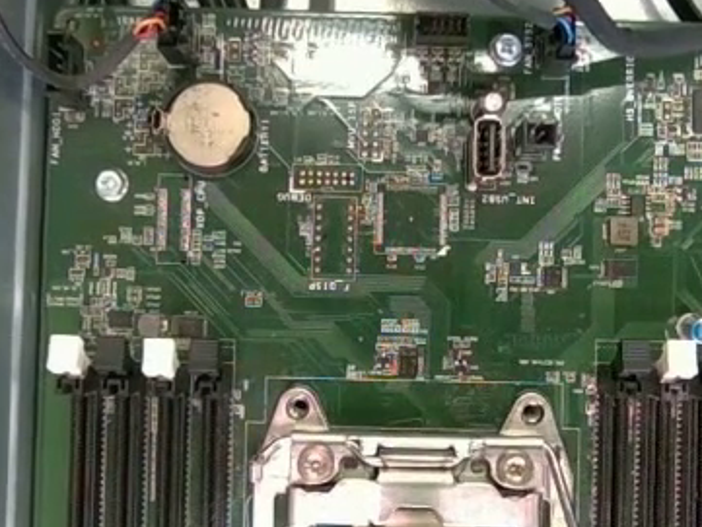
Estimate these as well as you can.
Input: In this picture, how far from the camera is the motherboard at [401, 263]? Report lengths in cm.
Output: 18.6 cm
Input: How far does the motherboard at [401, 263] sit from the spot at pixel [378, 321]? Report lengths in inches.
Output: 0.6 in
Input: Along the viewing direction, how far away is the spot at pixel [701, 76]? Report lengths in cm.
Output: 18.7 cm
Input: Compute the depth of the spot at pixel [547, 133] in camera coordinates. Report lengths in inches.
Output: 7.1 in
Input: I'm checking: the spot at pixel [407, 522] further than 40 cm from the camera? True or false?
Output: false
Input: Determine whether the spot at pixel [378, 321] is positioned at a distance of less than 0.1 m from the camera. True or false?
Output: false
